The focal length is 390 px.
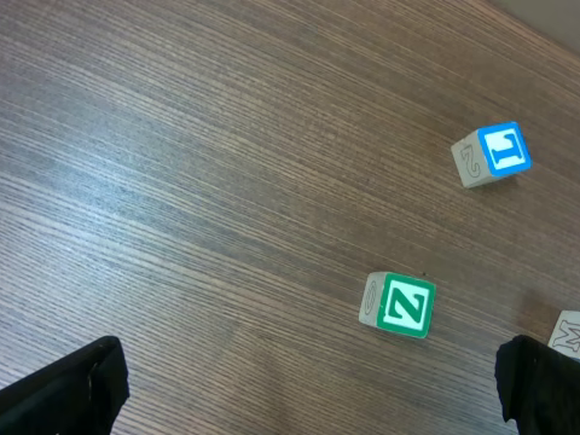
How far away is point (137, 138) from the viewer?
23.7cm

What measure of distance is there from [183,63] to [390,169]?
147 mm

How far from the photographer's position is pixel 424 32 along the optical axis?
0.901ft

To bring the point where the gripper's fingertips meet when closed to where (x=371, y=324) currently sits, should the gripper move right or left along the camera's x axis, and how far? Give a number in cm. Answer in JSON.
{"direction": "right", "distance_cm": 3.9}

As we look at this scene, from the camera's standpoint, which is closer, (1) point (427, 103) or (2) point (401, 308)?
(2) point (401, 308)

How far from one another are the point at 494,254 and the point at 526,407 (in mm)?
185

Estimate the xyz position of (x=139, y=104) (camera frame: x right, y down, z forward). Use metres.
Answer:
(-0.089, -0.067, 0.241)

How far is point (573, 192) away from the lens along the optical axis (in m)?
0.265

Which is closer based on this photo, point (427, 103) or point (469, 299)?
point (469, 299)

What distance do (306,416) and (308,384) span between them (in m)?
0.017

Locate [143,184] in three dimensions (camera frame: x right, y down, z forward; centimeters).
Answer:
(-8.4, -1.9, 23.2)

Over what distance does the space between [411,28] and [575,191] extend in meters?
0.167

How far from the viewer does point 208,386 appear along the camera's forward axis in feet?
0.711

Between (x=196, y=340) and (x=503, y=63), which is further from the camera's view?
(x=503, y=63)

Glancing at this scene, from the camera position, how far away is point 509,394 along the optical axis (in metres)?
0.091

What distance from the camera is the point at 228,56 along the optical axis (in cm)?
25.3

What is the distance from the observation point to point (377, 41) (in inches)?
10.56

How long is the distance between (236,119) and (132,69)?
6.9 cm

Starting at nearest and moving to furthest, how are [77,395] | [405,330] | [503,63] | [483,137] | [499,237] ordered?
[77,395] < [405,330] < [483,137] < [499,237] < [503,63]

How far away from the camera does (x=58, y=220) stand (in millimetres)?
223

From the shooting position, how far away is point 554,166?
26.7 centimetres

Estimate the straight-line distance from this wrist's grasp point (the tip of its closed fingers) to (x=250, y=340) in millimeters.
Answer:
136

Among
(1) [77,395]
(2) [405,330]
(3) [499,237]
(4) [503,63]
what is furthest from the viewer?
(4) [503,63]

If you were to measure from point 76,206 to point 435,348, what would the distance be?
0.738ft

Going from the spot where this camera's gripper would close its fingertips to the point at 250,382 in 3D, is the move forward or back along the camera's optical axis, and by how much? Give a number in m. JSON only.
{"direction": "forward", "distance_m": 0.124}

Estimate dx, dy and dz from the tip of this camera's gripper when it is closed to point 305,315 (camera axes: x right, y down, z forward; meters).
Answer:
(0.003, 0.024, 0.134)

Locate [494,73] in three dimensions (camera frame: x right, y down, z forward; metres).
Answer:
(0.150, -0.106, 0.275)
